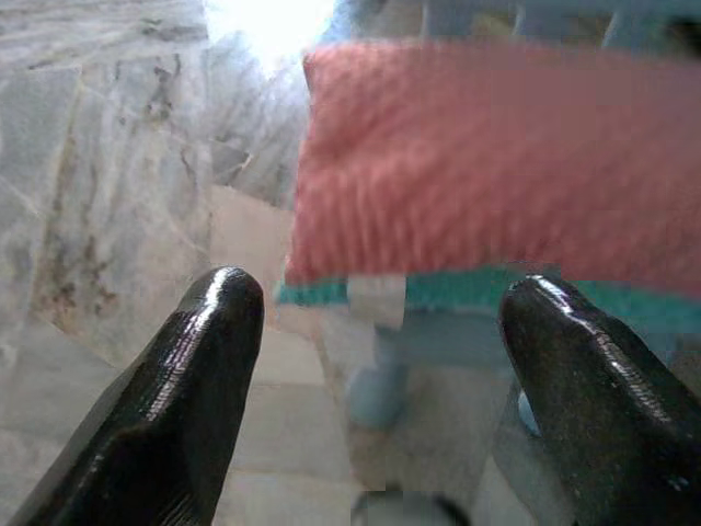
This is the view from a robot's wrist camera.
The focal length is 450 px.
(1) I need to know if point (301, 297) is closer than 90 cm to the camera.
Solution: Yes
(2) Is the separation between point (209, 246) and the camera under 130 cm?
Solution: Yes
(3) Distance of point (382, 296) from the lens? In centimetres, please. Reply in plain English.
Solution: The depth is 35.4 cm.
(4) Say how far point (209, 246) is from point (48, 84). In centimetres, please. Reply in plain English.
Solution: My estimate is 64.2 cm.
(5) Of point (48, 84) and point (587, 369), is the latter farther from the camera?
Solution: No
